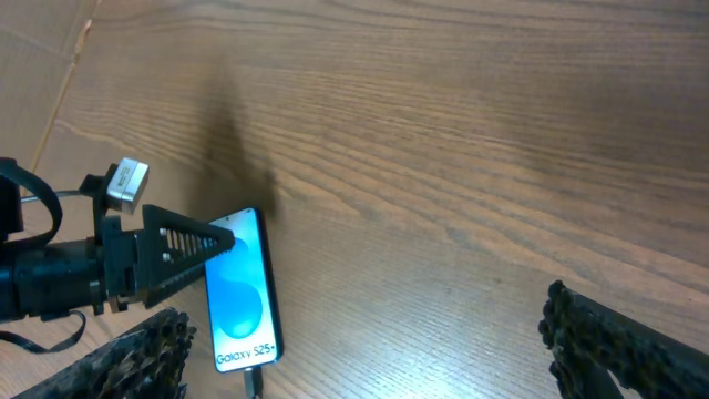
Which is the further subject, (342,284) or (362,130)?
(362,130)

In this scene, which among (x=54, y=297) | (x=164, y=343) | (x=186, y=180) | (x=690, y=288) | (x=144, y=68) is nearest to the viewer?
(x=164, y=343)

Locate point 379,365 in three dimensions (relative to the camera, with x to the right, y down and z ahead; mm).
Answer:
(23, 139, 298)

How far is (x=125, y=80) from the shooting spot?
1.884 ft

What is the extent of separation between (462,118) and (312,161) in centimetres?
15.2

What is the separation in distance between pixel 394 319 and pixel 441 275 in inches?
2.14

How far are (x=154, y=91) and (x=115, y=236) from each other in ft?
1.09

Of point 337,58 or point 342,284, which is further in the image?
point 337,58

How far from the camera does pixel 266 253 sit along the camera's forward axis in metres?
0.37

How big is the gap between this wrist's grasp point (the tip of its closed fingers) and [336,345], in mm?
244

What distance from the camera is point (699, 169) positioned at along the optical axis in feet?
0.76

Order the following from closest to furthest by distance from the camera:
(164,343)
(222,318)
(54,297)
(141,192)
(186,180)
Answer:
(164,343) < (54,297) < (141,192) < (222,318) < (186,180)

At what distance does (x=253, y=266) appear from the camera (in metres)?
0.37

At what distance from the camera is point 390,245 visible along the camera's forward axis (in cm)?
31.5

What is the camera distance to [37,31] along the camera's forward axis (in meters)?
0.63

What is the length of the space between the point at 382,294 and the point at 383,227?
58 mm

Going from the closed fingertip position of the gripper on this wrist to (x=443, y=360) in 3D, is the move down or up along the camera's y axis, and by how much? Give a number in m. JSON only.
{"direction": "down", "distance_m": 0.091}

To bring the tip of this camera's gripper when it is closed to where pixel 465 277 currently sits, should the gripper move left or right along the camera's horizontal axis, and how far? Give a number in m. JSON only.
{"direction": "right", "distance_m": 0.090}

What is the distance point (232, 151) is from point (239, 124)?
0.03 m

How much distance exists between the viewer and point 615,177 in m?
0.25

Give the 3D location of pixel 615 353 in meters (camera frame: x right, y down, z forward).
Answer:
(0.058, 0.034, 0.078)

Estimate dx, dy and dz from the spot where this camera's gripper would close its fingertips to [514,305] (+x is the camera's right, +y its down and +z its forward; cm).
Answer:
(12.0, 4.4, 16.8)

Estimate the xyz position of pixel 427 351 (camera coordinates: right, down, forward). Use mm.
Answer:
(60, 122, 283)

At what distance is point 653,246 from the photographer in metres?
0.23

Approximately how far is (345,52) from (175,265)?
0.874 feet

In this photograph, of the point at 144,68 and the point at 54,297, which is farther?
the point at 144,68

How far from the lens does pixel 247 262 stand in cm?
37.1
